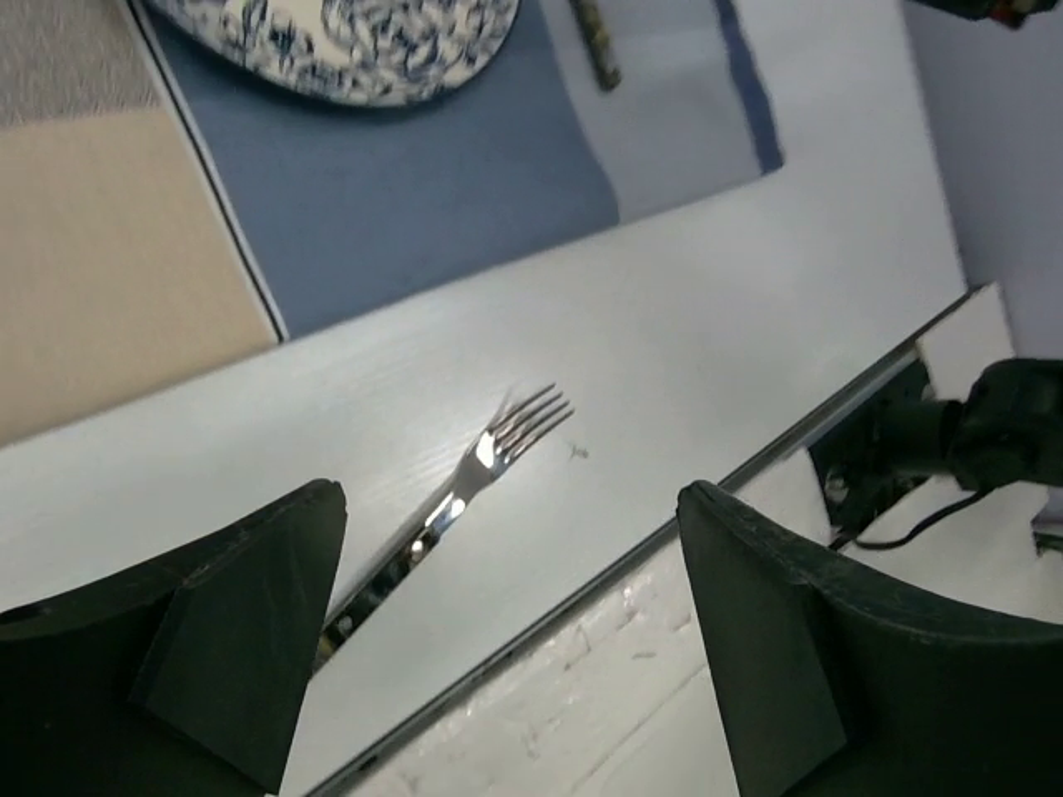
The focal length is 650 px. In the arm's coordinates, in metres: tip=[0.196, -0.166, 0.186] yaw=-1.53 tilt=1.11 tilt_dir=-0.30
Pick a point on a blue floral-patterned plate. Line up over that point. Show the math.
Blue floral-patterned plate: at (374, 53)
Where the gripper would land: (312, 484)
Gap right in the image ≈ 0.016 m
Gap up in the image ≈ 0.204 m
Image right, in the arm's axes = (cos(yaw), sin(yaw)) = (cos(-1.53), sin(-1.53)) = (0.041, -0.999)
Image up, in the arm's axes = (-sin(yaw), cos(yaw)) = (0.999, 0.041)
Move = gap right × image right + gap up × image up = 0.016 × (0.041, -0.999) + 0.204 × (0.999, 0.041) = (0.204, -0.008) m
Goal = tip + move = (0.196, -0.166) + (0.204, -0.008) = (0.400, -0.174) m
Length of the move = √(0.204² + (-0.008)²) = 0.204 m
Already lined up (within 0.02 m)? 0.204 ≥ 0.02, so no
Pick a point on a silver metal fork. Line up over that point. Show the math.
Silver metal fork: at (522, 422)
Where the gripper would land: (312, 484)
Gap right in the image ≈ 0.112 m
Gap up in the image ≈ 0.032 m
Image right, in the arm's axes = (cos(yaw), sin(yaw)) = (cos(-1.53), sin(-1.53)) = (0.041, -0.999)
Image up, in the arm's axes = (-sin(yaw), cos(yaw)) = (0.999, 0.041)
Move = gap right × image right + gap up × image up = 0.112 × (0.041, -0.999) + 0.032 × (0.999, 0.041) = (0.037, -0.111) m
Goal = tip + move = (0.196, -0.166) + (0.037, -0.111) = (0.233, -0.277) m
Length of the move = √(0.037² + (-0.111)²) = 0.117 m
Already lined up (within 0.02 m)? 0.117 ≥ 0.02, so no
